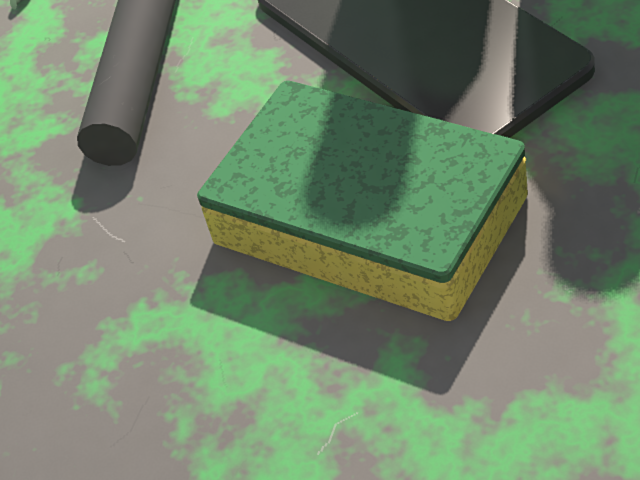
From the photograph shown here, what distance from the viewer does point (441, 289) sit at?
18.32 inches

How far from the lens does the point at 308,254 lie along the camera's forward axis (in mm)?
492

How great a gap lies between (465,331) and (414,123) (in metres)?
0.084

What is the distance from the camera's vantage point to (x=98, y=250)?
532mm

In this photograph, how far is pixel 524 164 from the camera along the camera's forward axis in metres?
0.497

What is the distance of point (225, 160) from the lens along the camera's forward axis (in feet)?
1.680

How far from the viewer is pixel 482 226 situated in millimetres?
476

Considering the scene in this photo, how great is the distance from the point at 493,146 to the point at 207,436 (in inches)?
5.80

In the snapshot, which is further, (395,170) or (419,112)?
(419,112)

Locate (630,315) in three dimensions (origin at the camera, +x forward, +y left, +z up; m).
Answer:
(0.469, -0.108, -0.026)

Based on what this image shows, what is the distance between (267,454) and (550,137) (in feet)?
0.569

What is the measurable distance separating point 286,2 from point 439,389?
216 millimetres

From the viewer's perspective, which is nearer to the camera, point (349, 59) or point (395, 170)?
point (395, 170)

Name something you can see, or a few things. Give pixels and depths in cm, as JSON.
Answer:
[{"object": "sponge", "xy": [367, 197], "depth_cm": 48.7}]

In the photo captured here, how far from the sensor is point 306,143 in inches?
20.11

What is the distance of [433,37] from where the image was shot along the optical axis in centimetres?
56.9

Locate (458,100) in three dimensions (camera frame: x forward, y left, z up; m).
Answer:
(0.542, -0.056, 0.056)

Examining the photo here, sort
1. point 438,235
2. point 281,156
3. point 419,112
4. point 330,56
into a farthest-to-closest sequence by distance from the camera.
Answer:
point 330,56
point 419,112
point 281,156
point 438,235
